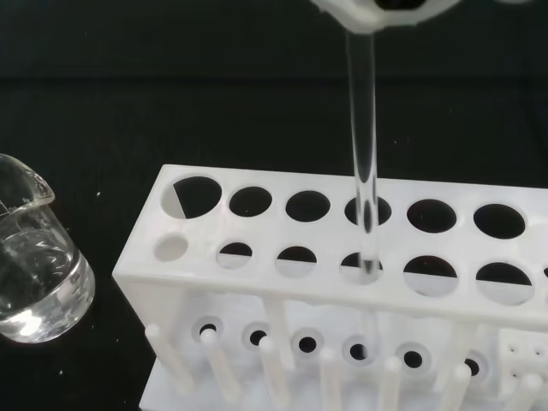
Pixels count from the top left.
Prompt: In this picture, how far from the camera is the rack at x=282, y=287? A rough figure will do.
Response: 22 centimeters.

